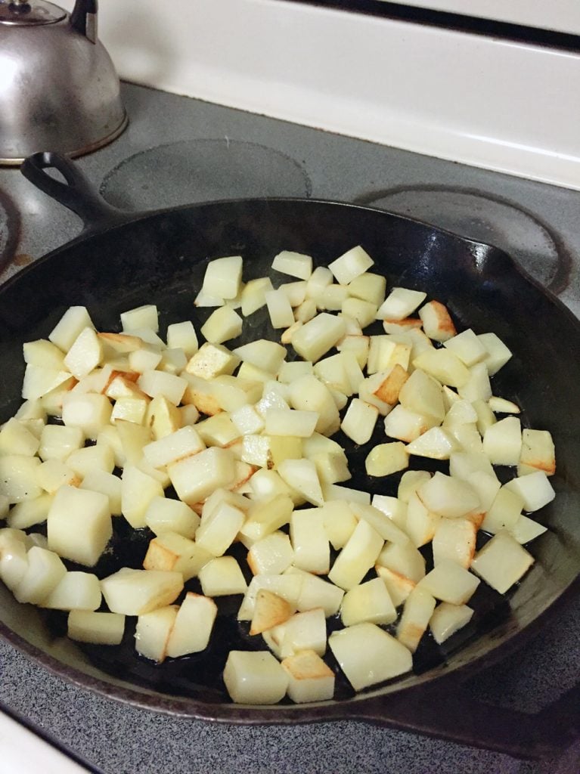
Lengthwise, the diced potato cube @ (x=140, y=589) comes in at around 0.037 m.
